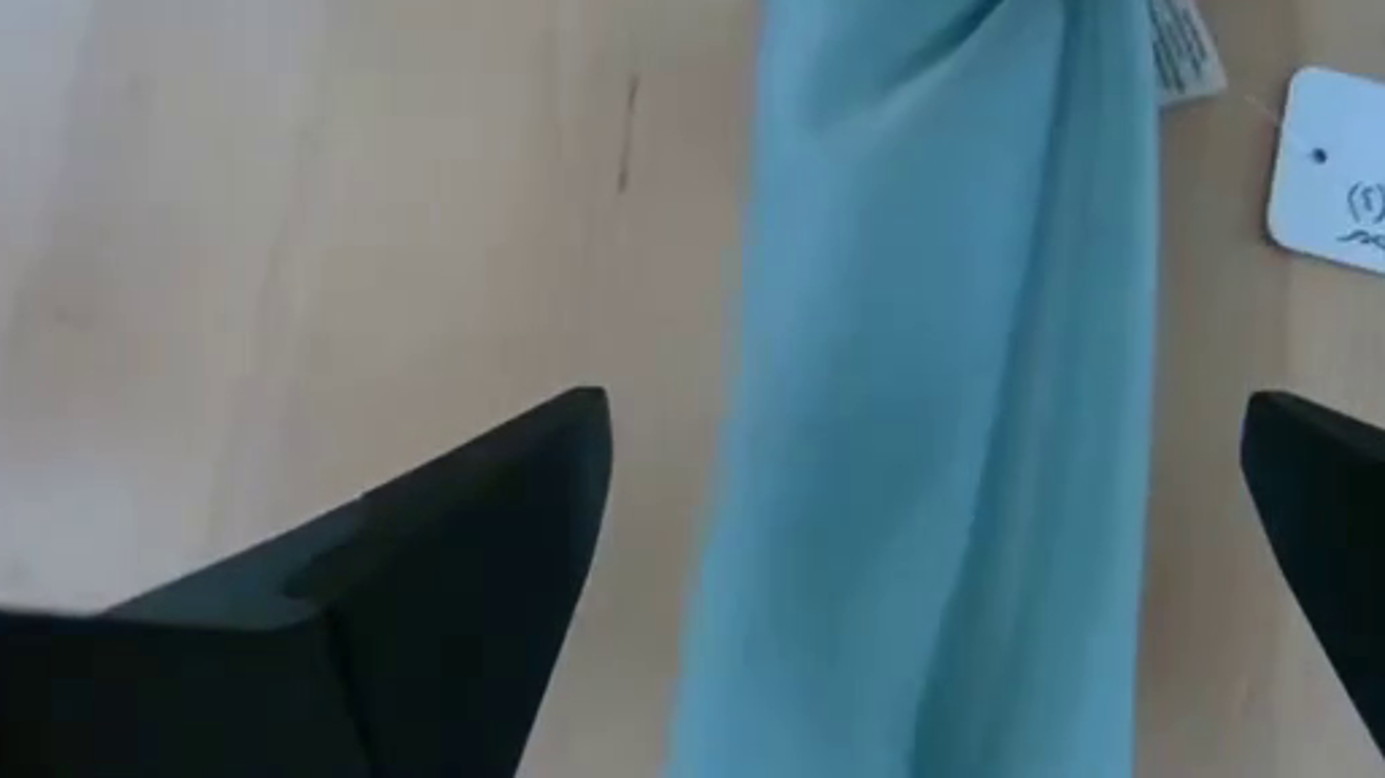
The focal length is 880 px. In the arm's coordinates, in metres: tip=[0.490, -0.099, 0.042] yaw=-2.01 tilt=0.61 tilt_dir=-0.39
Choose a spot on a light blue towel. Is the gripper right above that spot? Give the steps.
Light blue towel: at (916, 611)
Spot straight below the gripper: (897, 465)
Offset right in the image ≈ 0.002 m
Offset up in the image ≈ -0.021 m
Image right, in the arm's axes = (cos(yaw), sin(yaw)) = (cos(-2.01), sin(-2.01)) = (-0.425, -0.905)
Image up, in the arm's axes = (-sin(yaw), cos(yaw)) = (0.905, -0.425)
Move = offset right × image right + offset up × image up = 0.002 × (-0.425, -0.905) + (-0.021) × (0.905, -0.425) = (-0.020, 0.007) m
New position = tip + move = (0.490, -0.099) + (-0.020, 0.007) = (0.470, -0.092) m
Length of the move = √((-0.020)² + 0.007²) = 0.021 m
Lined up (within 0.02 m)? 0.021 ≥ 0.02, so no
